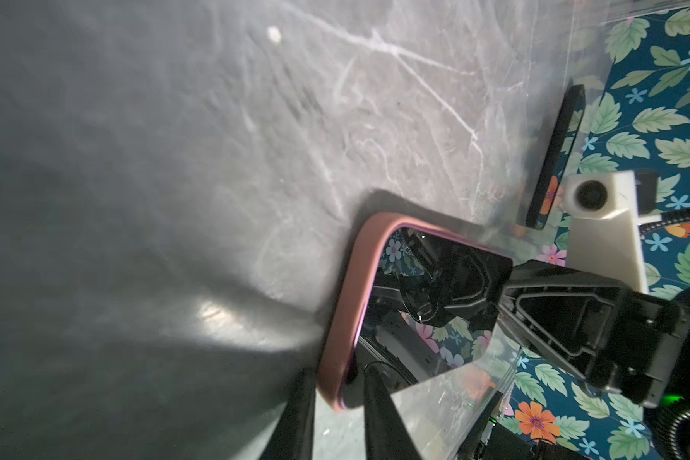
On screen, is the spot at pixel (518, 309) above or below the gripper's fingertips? above
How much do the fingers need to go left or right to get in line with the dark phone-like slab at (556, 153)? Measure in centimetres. 24.3 to the right
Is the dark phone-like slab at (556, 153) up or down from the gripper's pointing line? up
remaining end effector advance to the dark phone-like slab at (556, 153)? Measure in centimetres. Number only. 23.0
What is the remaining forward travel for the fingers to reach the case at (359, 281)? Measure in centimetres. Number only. 1.3
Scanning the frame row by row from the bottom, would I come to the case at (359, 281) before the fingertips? no
